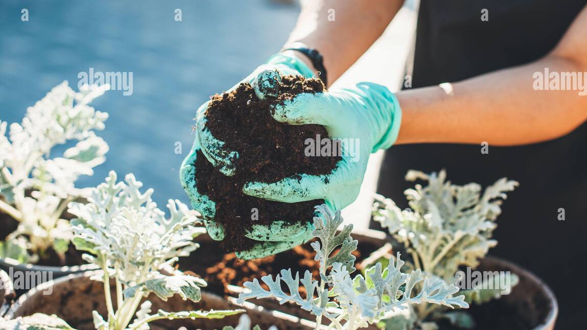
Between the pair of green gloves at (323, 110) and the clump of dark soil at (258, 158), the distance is 71 millimeters.
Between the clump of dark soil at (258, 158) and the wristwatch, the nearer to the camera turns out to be the clump of dark soil.
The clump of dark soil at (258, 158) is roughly 114 millimeters across.
